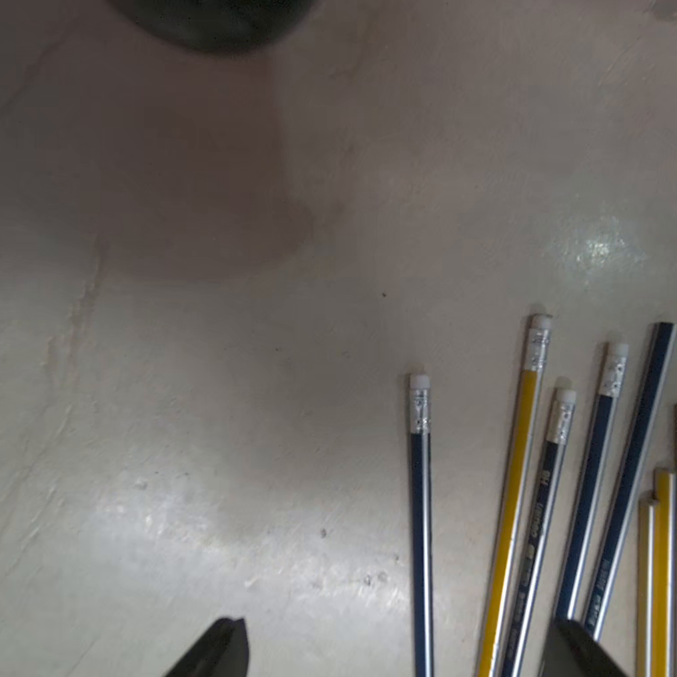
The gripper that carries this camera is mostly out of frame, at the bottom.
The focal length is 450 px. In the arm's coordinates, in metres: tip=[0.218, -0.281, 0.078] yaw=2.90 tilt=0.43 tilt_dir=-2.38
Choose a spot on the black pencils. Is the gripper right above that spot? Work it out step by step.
Black pencils: pixel (422, 554)
Spot straight below the gripper: (360, 528)
Offset right in the picture ≈ 0.021 m
Offset up in the picture ≈ -0.010 m
Picture right, in the arm's axes = (cos(yaw), sin(yaw)) = (cos(2.90), sin(2.90)) = (-0.971, 0.239)
Picture up, in the arm's axes = (-sin(yaw), cos(yaw)) = (-0.239, -0.971)
Move = offset right · picture right + offset up · picture up = 0.021 · (-0.971, 0.239) + (-0.010) · (-0.239, -0.971) = (-0.018, 0.015) m
New position = tip + move = (0.218, -0.281) + (-0.018, 0.015) = (0.200, -0.266) m
Length of the move = √((-0.018)² + 0.015²) = 0.023 m
Lined up (within 0.02 m)? 0.023 ≥ 0.02, so no
